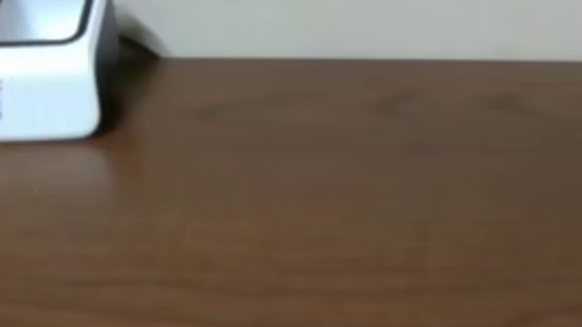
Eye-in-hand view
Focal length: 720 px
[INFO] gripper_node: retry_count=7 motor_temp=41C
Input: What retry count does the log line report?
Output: 7 retries
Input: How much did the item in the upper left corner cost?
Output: The photo can't show what it cost.
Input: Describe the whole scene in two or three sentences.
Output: A brown wooden surface with a visible grain fills most of the view, with a pale wall behind it. A white device with a dark-edged panel on top is partly visible in the upper left corner. The rest of the surface is empty.
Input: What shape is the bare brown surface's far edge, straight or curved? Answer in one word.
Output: Straight
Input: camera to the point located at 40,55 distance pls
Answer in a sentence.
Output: Seen from the camera, the point located at 40,55 lies at a depth of 463 mm.
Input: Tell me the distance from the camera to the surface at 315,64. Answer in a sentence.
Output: From the viewpoint of this photo, the surface at 315,64 is 604 mm away.
